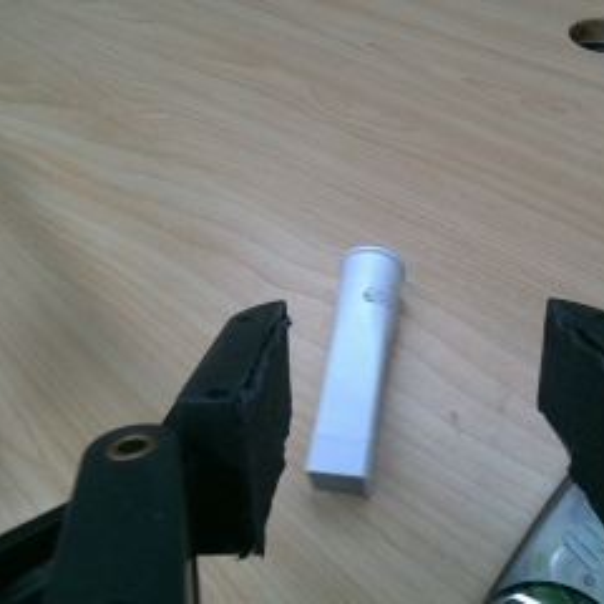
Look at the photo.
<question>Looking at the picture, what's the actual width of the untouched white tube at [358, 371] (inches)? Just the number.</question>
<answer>0.8</answer>
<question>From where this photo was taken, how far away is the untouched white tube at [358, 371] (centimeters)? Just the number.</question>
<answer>18.3</answer>
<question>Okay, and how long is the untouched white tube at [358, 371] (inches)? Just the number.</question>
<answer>3.5</answer>
